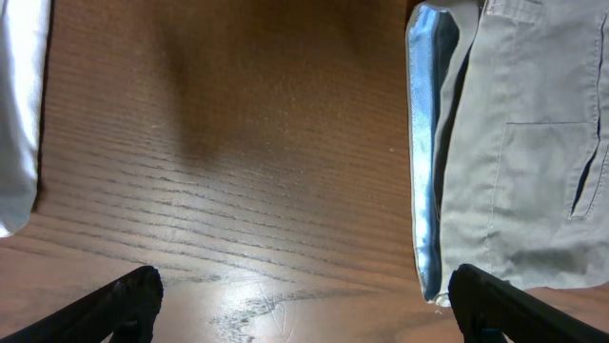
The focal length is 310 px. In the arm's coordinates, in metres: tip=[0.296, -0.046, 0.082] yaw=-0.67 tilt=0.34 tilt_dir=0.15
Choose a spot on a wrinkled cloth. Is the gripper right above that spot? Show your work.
Wrinkled cloth: at (24, 112)
Where the gripper would land: (267, 196)
Gap right in the image ≈ -0.117 m
Gap up in the image ≈ 0.049 m
Image right, in the arm's axes = (cos(yaw), sin(yaw)) = (cos(-0.67), sin(-0.67)) = (0.784, -0.621)
Image up, in the arm's axes = (-sin(yaw), cos(yaw)) = (0.621, 0.784)
Move = gap right · image right + gap up · image up = -0.117 · (0.784, -0.621) + 0.049 · (0.621, 0.784) = (-0.061, 0.111) m
Goal = tip + move = (0.296, -0.046) + (-0.061, 0.111) = (0.235, 0.065) m
Length of the move = √((-0.061)² + 0.111²) = 0.127 m
Lined up (within 0.02 m)? 0.127 ≥ 0.02, so no
